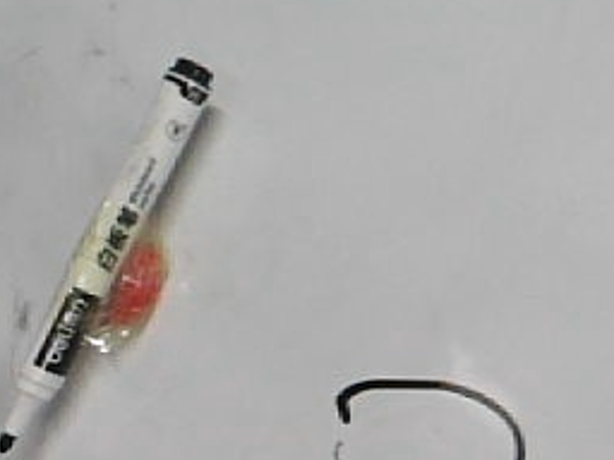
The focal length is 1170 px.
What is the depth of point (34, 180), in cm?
43.7
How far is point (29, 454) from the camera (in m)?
0.397
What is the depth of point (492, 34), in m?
0.330
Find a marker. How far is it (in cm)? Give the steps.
Pixel: (185, 85)
Edges: (0, 448), (197, 65)
Size in pixels = sqrt((197 - 0)^2 + (448 - 65)^2) = 431 px
True size: about 13.7 cm
Distance from the camera = focal length * true size / size in pixels = 1170 * 13.7 / 431 = 37.2 cm
